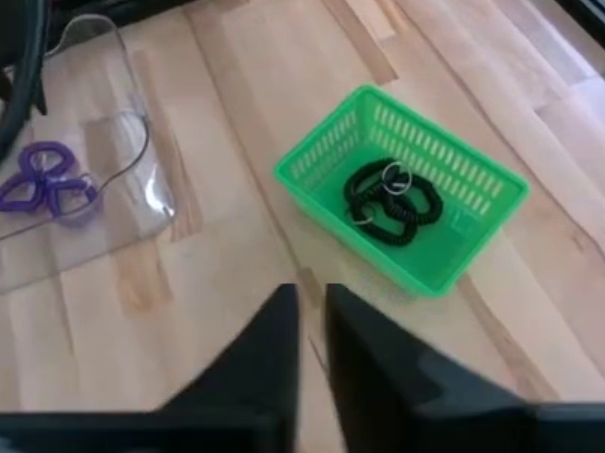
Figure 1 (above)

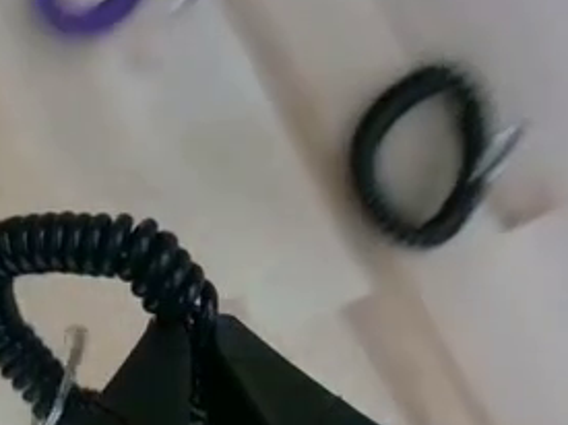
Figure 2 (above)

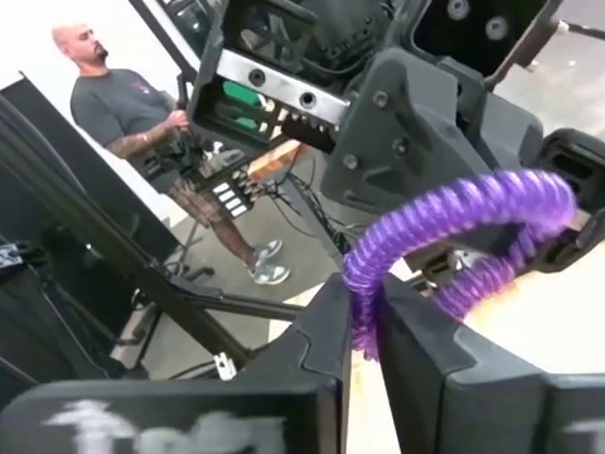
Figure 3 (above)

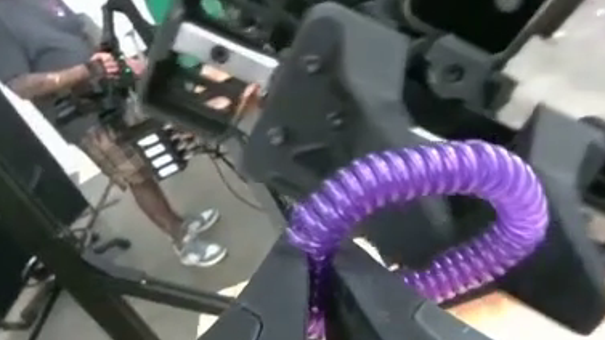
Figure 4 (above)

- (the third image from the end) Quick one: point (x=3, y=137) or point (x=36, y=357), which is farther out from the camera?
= point (x=3, y=137)
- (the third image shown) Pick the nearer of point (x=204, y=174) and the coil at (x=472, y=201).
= coil at (x=472, y=201)
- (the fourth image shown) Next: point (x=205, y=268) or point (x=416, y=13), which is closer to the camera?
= point (x=416, y=13)
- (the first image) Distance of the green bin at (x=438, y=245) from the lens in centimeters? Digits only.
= 39.3
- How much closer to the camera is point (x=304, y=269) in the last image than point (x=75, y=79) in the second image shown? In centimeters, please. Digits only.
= 14.4
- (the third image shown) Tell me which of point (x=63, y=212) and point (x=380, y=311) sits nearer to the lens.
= point (x=380, y=311)
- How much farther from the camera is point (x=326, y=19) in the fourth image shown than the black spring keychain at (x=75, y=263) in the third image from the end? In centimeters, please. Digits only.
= 3.5
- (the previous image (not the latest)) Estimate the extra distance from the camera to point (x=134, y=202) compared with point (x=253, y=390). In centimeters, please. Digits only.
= 341.9
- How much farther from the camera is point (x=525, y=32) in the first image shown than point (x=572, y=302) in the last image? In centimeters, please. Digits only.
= 37.2
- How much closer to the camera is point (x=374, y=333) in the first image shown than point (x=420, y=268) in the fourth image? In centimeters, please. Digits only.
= 3.1
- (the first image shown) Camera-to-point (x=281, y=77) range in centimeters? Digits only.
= 48.6
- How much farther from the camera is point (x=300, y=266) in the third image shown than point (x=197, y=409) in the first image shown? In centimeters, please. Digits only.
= 233.9
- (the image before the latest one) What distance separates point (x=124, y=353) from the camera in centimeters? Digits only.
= 298.0
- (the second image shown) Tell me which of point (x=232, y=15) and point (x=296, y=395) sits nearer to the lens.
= point (x=296, y=395)
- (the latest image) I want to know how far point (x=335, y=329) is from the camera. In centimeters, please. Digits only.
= 9.0
